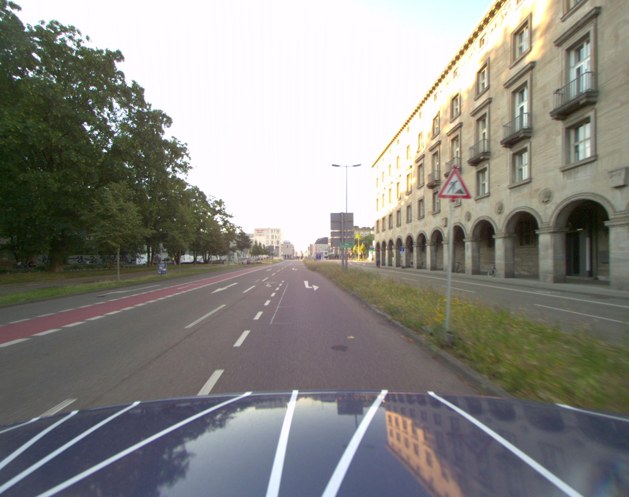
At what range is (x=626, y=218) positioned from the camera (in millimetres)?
13024

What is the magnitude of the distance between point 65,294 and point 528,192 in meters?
27.4

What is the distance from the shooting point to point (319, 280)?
18.1 metres

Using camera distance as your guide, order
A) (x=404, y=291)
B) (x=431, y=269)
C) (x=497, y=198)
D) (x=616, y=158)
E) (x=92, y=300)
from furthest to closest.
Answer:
(x=431, y=269) → (x=497, y=198) → (x=616, y=158) → (x=92, y=300) → (x=404, y=291)

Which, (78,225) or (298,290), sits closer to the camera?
(298,290)

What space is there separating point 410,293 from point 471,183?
1881 centimetres

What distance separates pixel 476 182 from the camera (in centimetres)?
2331

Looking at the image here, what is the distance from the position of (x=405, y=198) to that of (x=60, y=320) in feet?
126

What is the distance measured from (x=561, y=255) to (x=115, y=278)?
3142 centimetres

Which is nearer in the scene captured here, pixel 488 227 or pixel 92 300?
pixel 92 300

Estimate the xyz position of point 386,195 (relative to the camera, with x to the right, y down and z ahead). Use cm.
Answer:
(1211, -909, 4720)

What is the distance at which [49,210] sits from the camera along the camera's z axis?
1679cm

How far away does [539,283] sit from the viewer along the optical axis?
17107 millimetres

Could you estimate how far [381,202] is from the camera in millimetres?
49550

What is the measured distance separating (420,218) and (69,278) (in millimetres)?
34964

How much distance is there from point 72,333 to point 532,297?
16.7 metres

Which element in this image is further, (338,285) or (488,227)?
(488,227)

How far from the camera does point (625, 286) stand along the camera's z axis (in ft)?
42.6

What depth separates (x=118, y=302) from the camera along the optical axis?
1028cm

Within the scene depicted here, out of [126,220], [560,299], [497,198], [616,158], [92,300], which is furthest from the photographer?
[497,198]

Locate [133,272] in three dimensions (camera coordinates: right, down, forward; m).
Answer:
(-18.45, 2.43, 25.27)

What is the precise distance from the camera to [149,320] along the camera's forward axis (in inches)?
281

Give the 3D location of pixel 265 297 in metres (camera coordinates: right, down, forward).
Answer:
(-2.14, 2.07, 10.90)
